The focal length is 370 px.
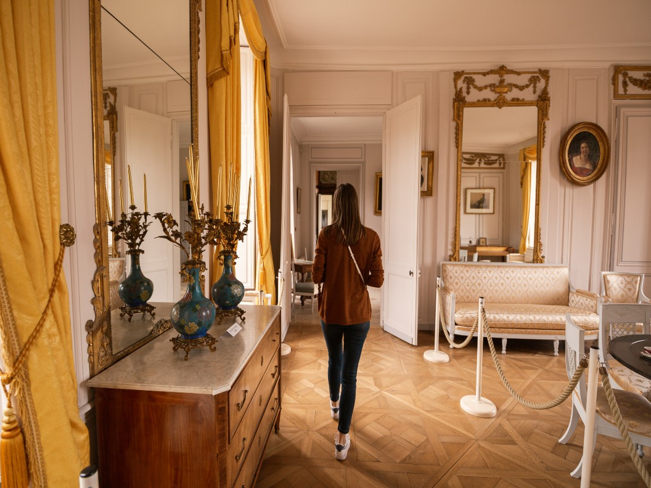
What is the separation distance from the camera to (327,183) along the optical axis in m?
8.58

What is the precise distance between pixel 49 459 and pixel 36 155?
77cm

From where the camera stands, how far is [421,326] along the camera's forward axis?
4.61 m

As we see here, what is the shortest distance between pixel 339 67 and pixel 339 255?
10.9 ft

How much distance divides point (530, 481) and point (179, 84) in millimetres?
2676

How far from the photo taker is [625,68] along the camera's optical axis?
4.37 meters

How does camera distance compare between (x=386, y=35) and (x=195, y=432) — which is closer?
(x=195, y=432)

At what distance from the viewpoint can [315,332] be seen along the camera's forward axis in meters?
4.47

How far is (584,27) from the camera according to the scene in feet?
13.0

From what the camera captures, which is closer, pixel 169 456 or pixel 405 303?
pixel 169 456

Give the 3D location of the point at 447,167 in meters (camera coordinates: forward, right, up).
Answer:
(4.50, 1.45, 0.92)

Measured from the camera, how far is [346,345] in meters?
2.04

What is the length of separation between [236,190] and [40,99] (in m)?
1.10

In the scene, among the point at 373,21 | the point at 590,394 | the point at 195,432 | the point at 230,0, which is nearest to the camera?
the point at 195,432

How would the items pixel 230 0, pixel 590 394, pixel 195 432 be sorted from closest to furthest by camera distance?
pixel 195 432
pixel 590 394
pixel 230 0

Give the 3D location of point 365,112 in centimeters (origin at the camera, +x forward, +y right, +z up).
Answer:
(449, 47, 158)

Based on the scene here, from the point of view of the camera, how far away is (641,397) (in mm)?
1982

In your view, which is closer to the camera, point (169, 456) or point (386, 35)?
point (169, 456)

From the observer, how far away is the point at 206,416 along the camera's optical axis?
1.14 meters

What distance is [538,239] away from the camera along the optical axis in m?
4.46

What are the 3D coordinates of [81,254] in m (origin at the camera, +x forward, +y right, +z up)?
(1.15, -0.78, -0.03)

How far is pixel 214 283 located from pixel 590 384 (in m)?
1.81

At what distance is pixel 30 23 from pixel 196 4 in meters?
1.32
